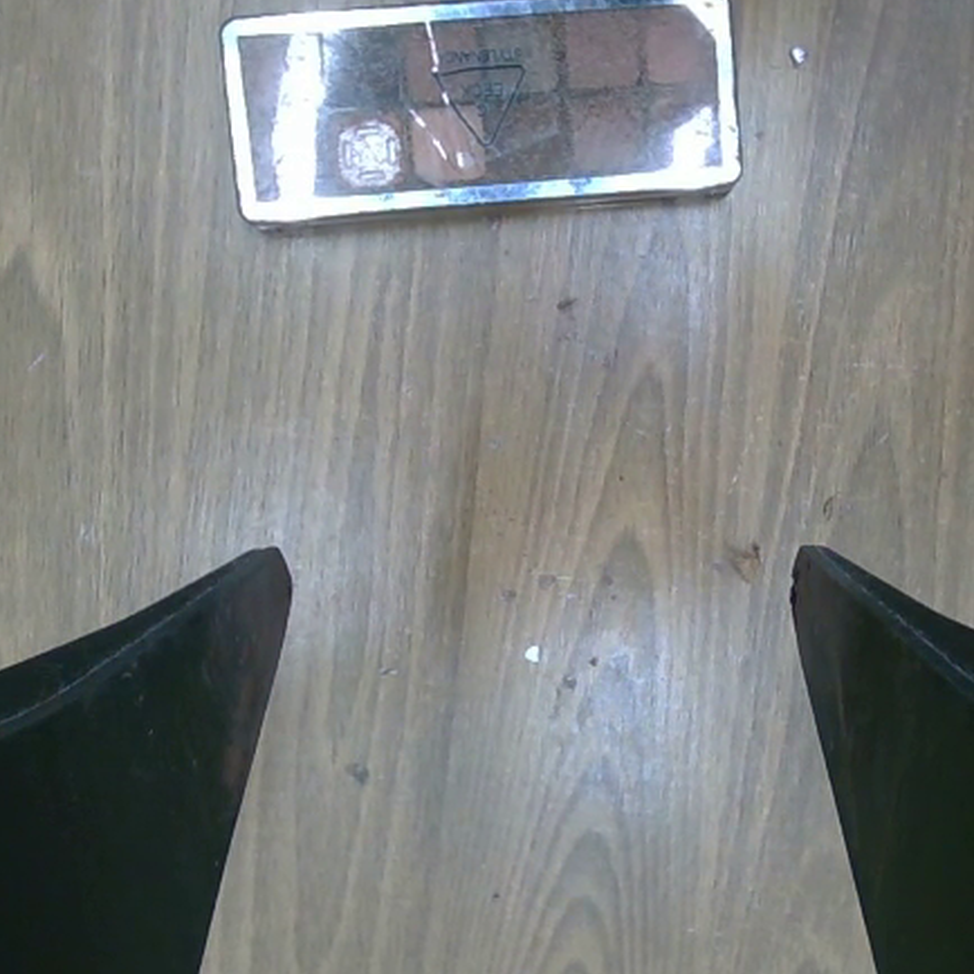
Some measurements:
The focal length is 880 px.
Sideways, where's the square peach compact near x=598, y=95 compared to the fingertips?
0.5in to the right
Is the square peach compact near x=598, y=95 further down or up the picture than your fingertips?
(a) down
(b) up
b
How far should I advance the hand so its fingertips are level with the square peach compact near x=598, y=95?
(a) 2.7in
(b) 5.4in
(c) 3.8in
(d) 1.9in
b
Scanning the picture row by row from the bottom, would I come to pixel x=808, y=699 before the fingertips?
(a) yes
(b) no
a
